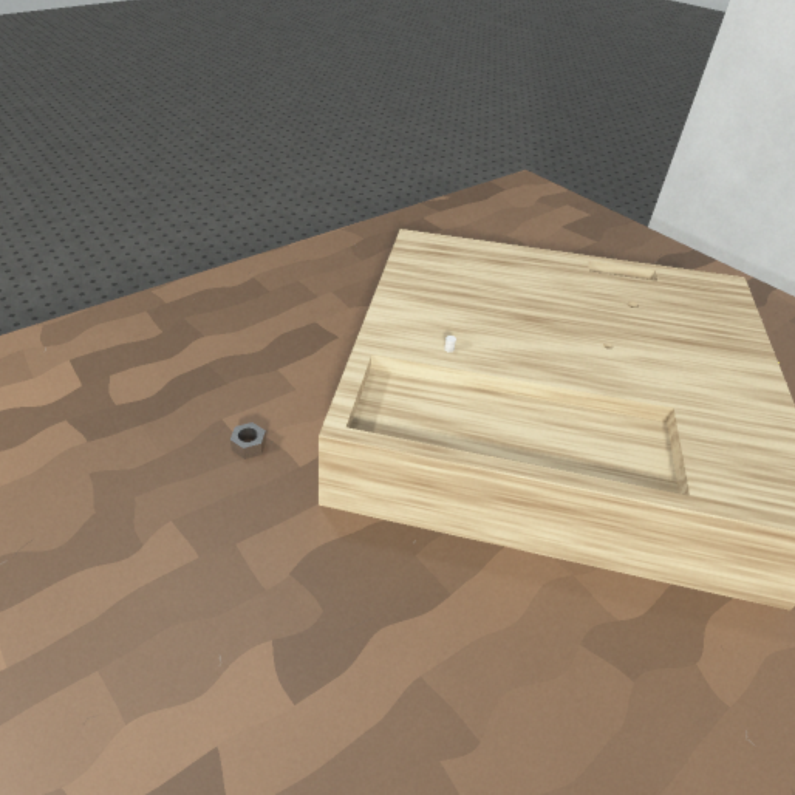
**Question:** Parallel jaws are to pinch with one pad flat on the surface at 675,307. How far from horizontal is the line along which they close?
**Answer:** 90 degrees.

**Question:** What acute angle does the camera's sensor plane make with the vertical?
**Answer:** 42 degrees.

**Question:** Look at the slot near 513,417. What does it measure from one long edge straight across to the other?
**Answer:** 5.2 cm.

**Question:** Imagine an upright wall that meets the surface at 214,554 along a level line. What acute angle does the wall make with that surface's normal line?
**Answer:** 0 degrees.

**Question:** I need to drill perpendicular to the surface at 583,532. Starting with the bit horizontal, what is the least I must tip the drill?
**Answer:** 0 degrees.

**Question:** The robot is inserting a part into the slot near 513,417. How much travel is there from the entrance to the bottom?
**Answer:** 0.9 cm.

